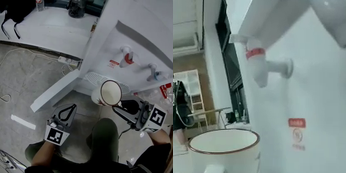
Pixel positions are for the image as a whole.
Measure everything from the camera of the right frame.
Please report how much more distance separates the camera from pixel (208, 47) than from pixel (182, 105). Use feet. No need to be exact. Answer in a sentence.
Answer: Depth-wise, pixel (208, 47) exceeds pixel (182, 105) by 3ft.
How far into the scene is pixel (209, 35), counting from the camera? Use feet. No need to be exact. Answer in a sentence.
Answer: Looking through the camera, pixel (209, 35) is about 10ft away.
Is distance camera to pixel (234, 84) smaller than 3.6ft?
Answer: No
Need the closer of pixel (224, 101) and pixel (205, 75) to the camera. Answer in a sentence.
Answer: In the comparison between pixel (224, 101) and pixel (205, 75), the closer to the camera is pixel (224, 101).
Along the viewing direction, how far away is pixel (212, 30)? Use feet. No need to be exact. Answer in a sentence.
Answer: From the viewpoint of this photo, pixel (212, 30) is 10ft away.
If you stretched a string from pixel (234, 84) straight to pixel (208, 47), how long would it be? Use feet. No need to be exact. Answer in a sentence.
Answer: In the real scene, pixel (234, 84) and pixel (208, 47) are separated by 4ft, point to point.
